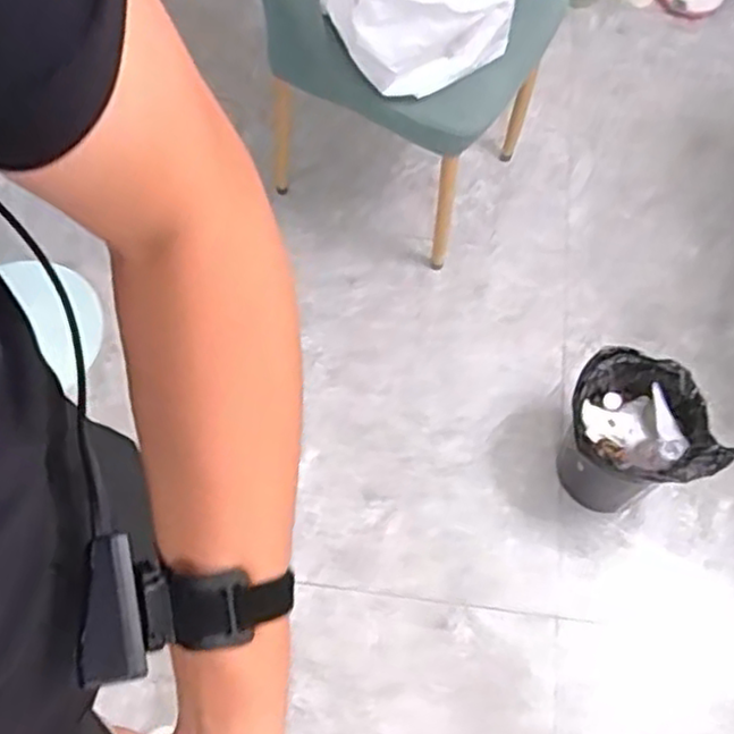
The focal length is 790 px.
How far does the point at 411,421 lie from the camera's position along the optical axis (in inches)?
61.60

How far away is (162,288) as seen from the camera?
1.129ft

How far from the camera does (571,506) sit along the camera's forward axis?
5.008ft

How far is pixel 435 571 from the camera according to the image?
4.788 feet

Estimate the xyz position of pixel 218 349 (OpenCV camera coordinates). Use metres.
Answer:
(-0.066, -0.007, 0.349)

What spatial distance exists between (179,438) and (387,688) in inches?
46.33

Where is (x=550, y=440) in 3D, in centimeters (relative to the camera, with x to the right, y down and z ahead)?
(36.3, 14.7, 156.0)

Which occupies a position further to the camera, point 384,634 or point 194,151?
point 384,634

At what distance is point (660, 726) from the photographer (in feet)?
4.52

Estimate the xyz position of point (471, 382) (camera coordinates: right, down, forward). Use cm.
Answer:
(21.5, 3.4, 162.6)

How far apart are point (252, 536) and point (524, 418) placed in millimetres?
1277

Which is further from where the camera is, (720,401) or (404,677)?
(720,401)

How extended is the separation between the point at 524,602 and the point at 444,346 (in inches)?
21.31

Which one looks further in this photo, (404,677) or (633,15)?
(633,15)

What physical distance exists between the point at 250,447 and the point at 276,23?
4.148ft

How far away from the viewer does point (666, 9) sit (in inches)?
78.47

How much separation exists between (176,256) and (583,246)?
1.53m

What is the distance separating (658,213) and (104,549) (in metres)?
1.60

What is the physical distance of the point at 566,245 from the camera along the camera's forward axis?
175.7 cm

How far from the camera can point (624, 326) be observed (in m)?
1.68

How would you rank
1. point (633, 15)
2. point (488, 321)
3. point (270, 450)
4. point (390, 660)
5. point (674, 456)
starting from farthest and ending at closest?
1. point (633, 15)
2. point (488, 321)
3. point (390, 660)
4. point (674, 456)
5. point (270, 450)

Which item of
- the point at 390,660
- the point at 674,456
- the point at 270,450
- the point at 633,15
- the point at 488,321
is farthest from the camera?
the point at 633,15

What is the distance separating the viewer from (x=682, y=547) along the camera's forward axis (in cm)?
151.9
